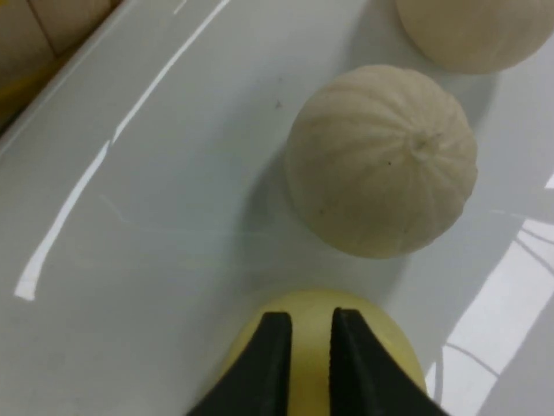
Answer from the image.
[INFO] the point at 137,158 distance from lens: 0.14 m.
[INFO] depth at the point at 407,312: 0.16 m.
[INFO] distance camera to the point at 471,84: 0.17 m.
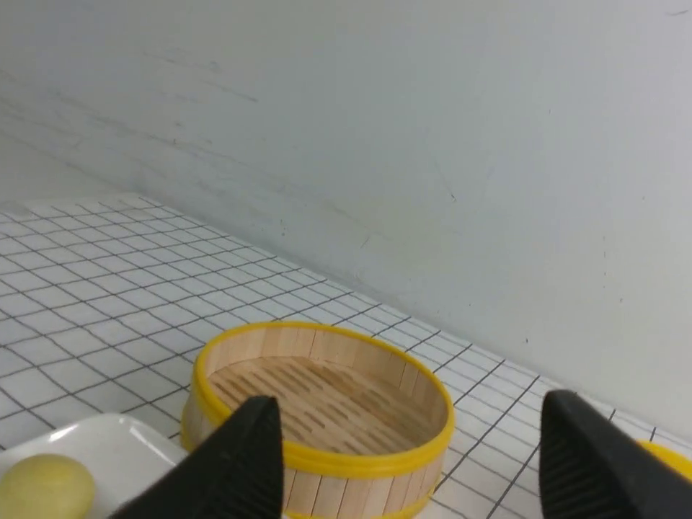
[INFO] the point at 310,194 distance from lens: 0.99 m.
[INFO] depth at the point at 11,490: 0.41 m.
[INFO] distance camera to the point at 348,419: 0.58 m.
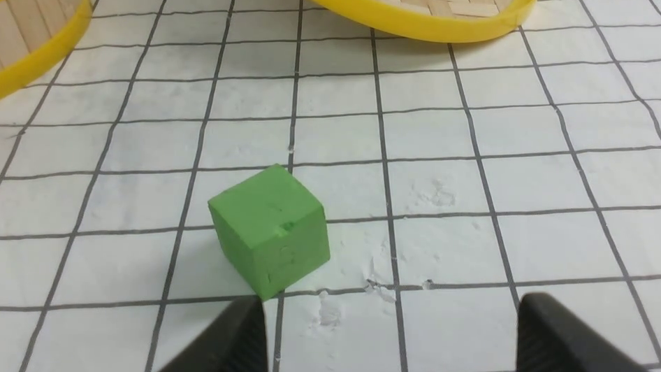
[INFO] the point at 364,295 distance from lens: 0.26 m.
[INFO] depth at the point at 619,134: 0.32 m.
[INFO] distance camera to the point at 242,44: 0.41 m.
